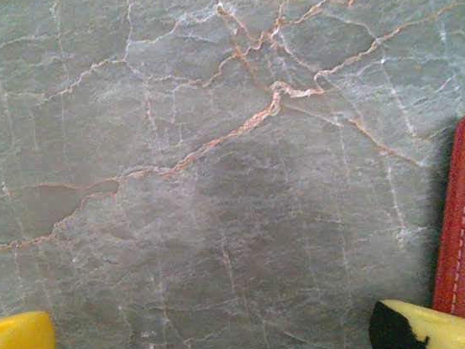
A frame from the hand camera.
1. Say how far the tool tip is from the red card holder at (457, 278). In cm, please. Answer in a sentence.
The distance separating the red card holder at (457, 278) from the fingertips is 6.7 centimeters.
